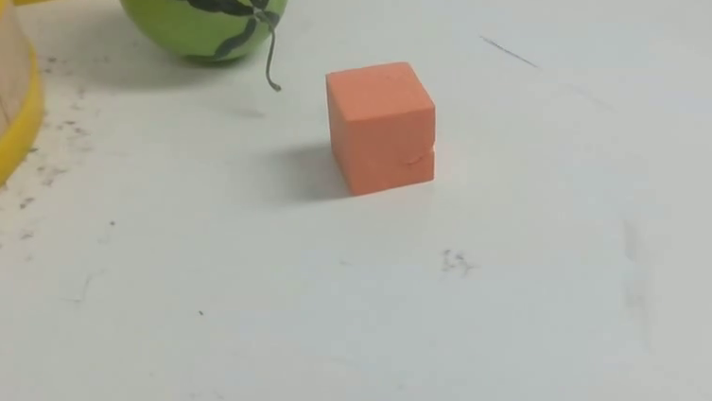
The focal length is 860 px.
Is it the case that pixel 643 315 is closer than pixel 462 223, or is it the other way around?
pixel 643 315

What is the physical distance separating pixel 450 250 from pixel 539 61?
143mm

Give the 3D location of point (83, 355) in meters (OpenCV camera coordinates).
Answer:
(-0.086, 0.050, 0.282)

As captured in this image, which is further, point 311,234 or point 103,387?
point 311,234

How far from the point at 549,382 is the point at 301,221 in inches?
4.57

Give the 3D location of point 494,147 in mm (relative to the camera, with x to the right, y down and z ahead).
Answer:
(58, -23, 360)

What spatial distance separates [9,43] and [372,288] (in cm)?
17.6

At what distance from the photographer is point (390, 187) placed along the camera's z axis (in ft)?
1.118

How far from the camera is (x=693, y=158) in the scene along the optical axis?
0.348 m

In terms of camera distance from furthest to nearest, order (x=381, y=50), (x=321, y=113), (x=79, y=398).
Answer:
(x=381, y=50) > (x=321, y=113) > (x=79, y=398)

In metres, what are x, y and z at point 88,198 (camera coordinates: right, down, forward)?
(-0.103, 0.000, 0.345)

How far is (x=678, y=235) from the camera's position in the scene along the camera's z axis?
31.2 cm

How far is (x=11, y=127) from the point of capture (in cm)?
35.6

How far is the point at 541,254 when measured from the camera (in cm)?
30.7

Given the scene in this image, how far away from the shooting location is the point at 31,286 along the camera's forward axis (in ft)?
1.011

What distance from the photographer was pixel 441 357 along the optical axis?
272mm

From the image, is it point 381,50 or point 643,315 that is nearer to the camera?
point 643,315

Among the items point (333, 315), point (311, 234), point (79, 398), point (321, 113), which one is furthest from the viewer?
point (321, 113)

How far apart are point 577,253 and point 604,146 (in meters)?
0.071

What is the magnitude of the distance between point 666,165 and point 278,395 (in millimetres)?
187

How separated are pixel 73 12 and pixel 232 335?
0.249 meters

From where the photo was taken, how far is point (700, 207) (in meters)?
0.323

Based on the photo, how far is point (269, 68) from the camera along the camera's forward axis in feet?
1.370
